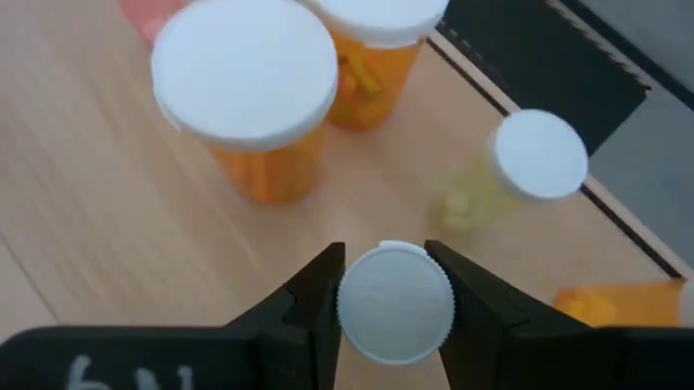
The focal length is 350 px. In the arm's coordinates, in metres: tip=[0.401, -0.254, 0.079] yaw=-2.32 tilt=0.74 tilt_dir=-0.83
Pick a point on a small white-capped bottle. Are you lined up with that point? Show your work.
Small white-capped bottle: pixel (396, 301)
Going straight down, the gripper lands at: (385, 256)
Offset right in the picture ≈ -0.002 m
Offset up in the picture ≈ -0.015 m
Picture right, in the arm's axes = (cos(yaw), sin(yaw)) = (cos(-2.32), sin(-2.32)) = (-0.681, -0.732)
Picture up, in the arm's axes = (-sin(yaw), cos(yaw)) = (0.732, -0.681)
Move = offset right × picture right + offset up × picture up = -0.002 × (-0.681, -0.732) + (-0.015) × (0.732, -0.681) = (-0.010, 0.012) m
New position = tip + move = (0.401, -0.254) + (-0.010, 0.012) = (0.391, -0.242) m
Distance to move = √((-0.010)² + 0.012²) = 0.016 m
Lined up (within 0.02 m)? 0.016 < 0.02, so yes
